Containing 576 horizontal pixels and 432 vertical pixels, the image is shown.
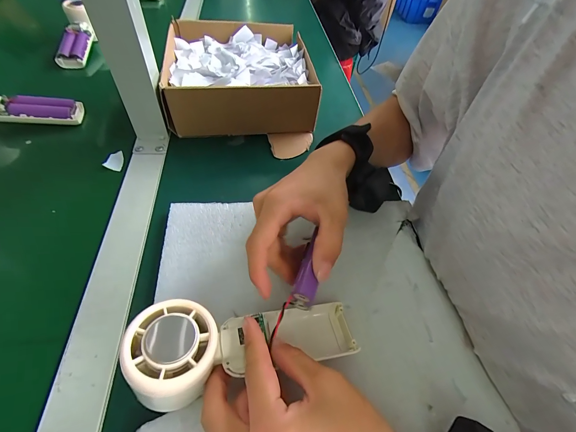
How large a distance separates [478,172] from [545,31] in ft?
0.318

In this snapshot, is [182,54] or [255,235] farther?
[182,54]

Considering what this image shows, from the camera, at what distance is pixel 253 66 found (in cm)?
39.9

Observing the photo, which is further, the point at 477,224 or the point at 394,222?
the point at 394,222

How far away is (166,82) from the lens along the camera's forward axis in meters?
0.348

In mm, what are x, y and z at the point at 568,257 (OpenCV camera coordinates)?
(161, 24, 158)

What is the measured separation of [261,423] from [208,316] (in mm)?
74

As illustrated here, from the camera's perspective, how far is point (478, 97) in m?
0.244

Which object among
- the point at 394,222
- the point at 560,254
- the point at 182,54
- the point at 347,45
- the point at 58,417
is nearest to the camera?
the point at 560,254

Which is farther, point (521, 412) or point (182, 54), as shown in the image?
point (182, 54)

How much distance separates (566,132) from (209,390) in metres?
0.268

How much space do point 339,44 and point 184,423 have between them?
53.86 inches

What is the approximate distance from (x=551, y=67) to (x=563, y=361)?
177mm

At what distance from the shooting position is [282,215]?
0.679 ft

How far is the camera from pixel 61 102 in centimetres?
37.0

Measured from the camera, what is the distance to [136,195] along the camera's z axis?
316 millimetres

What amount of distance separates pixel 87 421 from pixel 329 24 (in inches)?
54.09

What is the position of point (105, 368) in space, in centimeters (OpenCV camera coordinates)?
(-14.1, 11.8, 21.4)

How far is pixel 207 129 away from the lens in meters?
0.379

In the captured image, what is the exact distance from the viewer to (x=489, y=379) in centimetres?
22.8

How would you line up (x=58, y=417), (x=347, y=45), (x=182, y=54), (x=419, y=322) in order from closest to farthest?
(x=58, y=417) < (x=419, y=322) < (x=182, y=54) < (x=347, y=45)

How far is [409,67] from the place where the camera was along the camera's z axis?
0.306 metres

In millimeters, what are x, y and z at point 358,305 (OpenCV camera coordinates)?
(66, 82, 256)
